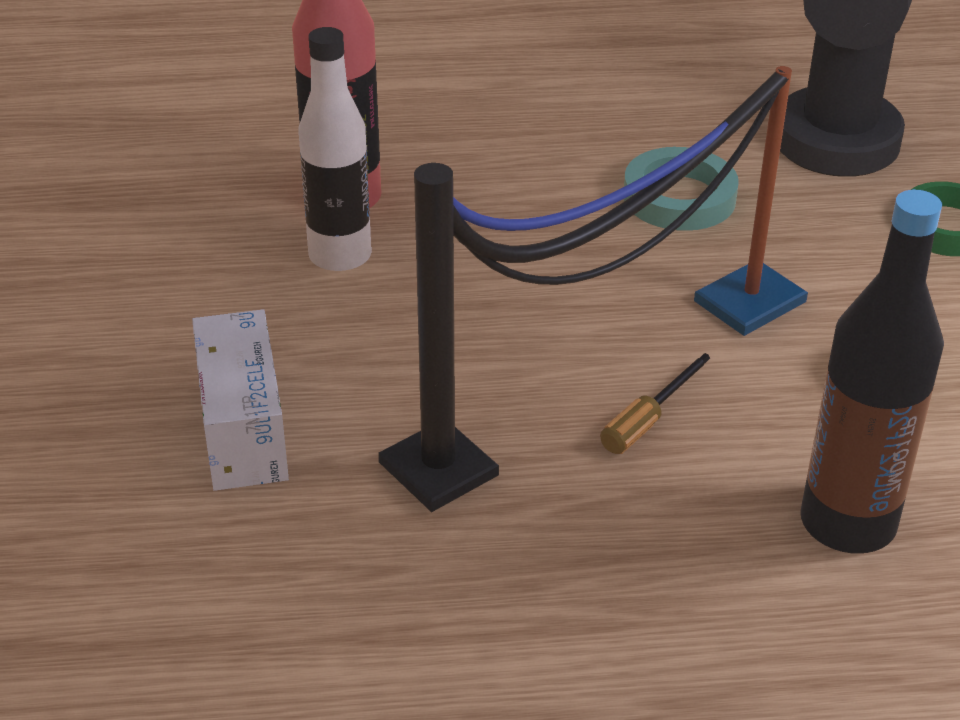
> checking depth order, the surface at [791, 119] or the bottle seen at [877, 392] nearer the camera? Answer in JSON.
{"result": "bottle seen at [877, 392]"}
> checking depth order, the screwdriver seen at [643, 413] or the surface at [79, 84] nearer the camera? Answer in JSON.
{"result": "screwdriver seen at [643, 413]"}
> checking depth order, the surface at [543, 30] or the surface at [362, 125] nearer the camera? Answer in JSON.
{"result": "surface at [362, 125]"}
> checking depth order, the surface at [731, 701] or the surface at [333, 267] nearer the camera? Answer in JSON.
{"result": "surface at [731, 701]"}
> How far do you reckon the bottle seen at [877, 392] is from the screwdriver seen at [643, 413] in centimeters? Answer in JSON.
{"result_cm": 24}
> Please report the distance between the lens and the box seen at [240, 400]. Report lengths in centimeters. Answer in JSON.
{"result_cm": 125}
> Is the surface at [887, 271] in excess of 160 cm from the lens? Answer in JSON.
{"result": false}
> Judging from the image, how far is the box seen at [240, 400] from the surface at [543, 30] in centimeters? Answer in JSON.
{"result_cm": 78}
